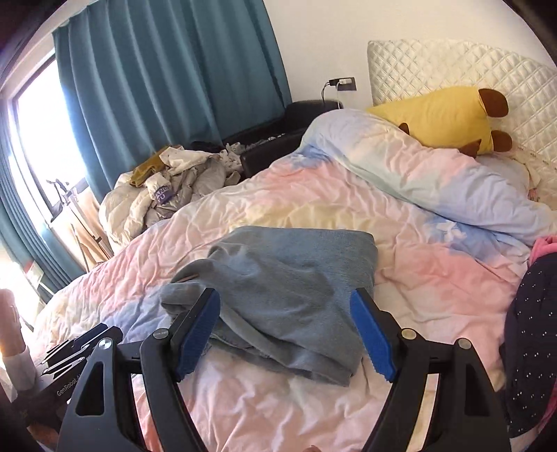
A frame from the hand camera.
### Give the pixel coordinates of a yellow plush pillow. If something is missing from the image, reply None.
(442, 115)

### What depth would a depth sensor at the camera report for the spot at (263, 309)?
11.3 inches.

### Find the pastel duvet. Give the pixel, then the depth in inches. If something is missing from the image, reply None.
(435, 271), 11.6 inches

### What's the distance from my viewpoint to the grey-blue garment at pixel (289, 278)? If something is missing from the image, reply None.
12.7 inches.

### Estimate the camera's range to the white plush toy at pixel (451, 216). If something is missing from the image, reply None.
None

